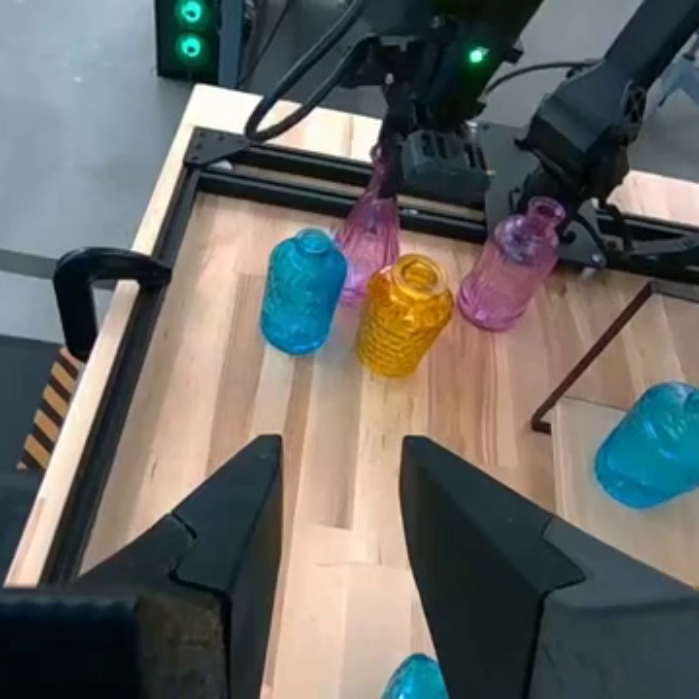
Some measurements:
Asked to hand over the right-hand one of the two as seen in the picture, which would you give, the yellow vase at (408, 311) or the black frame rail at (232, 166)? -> the yellow vase
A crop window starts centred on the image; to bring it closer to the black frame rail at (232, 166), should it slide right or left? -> left
